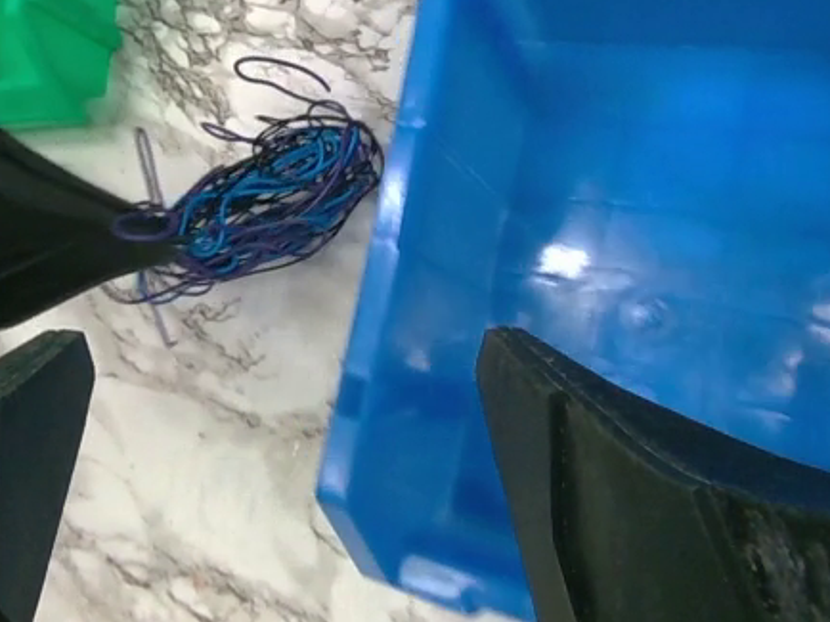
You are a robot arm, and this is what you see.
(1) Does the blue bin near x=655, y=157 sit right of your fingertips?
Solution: Yes
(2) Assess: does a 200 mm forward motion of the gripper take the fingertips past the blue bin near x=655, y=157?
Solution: Yes
